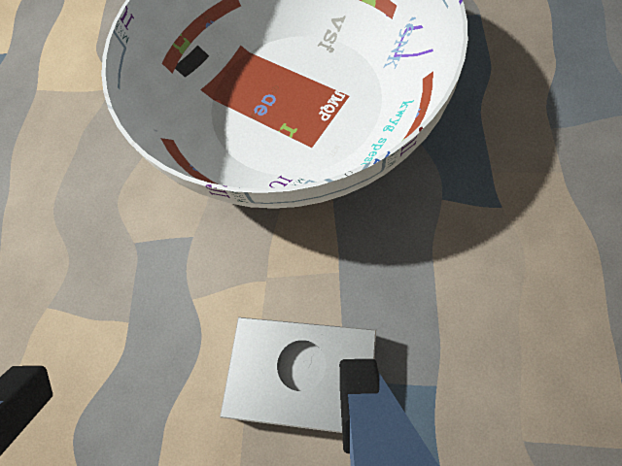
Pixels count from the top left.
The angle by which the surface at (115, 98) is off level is 86°.
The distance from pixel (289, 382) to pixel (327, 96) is 15.6cm.
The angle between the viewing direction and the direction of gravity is 24°.
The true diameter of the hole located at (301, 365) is 2.1cm.
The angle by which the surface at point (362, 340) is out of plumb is 90°.
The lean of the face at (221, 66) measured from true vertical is 59°.
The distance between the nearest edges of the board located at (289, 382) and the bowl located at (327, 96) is 4.9cm.
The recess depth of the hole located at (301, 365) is 0.6cm.
